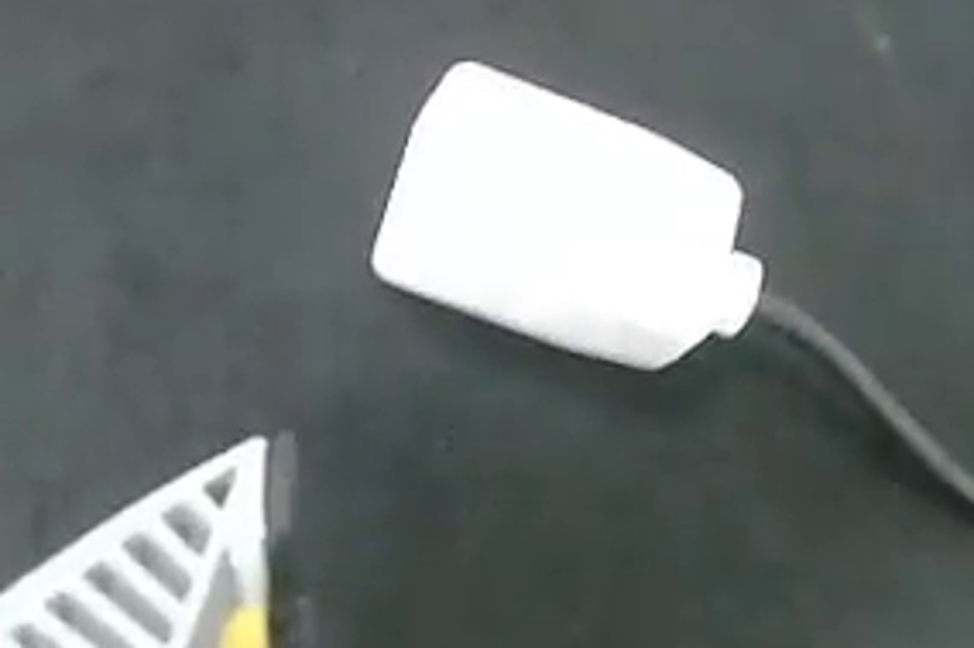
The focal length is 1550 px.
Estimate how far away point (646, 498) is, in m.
0.23
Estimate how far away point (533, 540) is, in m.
0.23
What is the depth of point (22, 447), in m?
0.21
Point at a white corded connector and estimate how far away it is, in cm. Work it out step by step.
Pixel: (547, 214)
Endpoints: (404, 163), (757, 295)
Size in the image = sqrt((757 - 404)^2 + (295 - 163)^2) = 377 px
Physical size ≈ 5.7 cm
Distance from the camera = focal length * physical size / size in the image = 1550 * 5.7 / 377 = 23.4 cm
